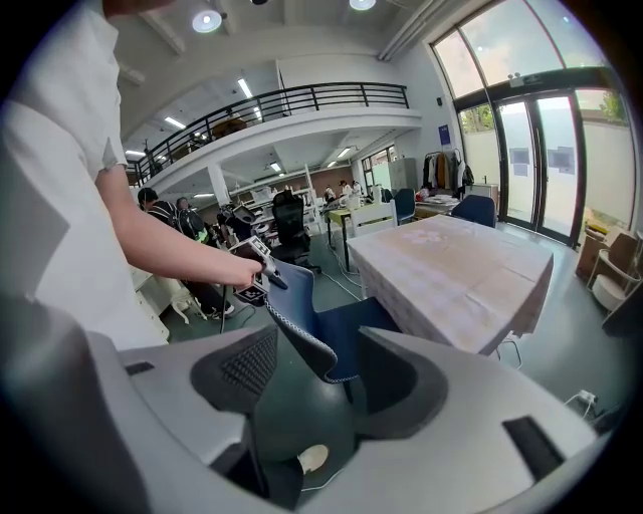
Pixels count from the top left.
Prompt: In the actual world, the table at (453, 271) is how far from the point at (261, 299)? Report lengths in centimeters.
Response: 55.2 centimeters

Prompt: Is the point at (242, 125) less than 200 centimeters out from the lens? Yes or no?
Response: no

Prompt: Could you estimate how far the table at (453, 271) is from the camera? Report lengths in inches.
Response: 14.4 inches

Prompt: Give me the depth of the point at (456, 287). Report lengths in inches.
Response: 12.2 inches

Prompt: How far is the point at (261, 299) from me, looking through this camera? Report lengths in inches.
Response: 14.8 inches

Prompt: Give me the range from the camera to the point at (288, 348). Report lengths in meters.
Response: 1.090 meters

